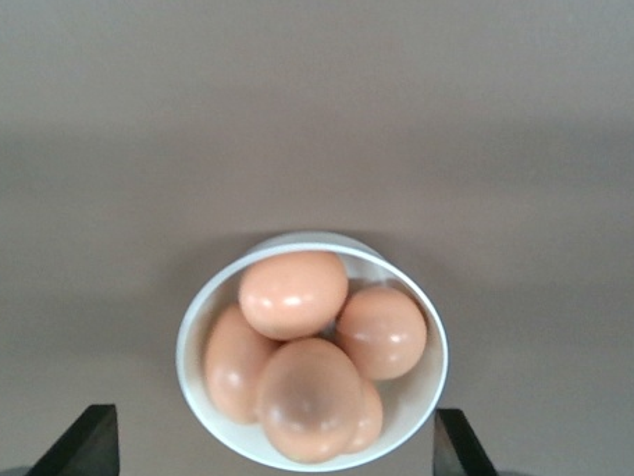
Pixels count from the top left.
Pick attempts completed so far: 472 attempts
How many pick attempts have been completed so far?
So far, 472 pick attempts have been completed.
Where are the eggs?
In the white bowl
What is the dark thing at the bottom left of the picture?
It looks like one of the gripper's fingers.
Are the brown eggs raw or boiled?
Can't tell from the photo
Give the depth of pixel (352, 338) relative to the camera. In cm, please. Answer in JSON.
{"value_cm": 23.7}
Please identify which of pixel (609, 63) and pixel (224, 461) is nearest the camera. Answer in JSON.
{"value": "pixel (609, 63)"}
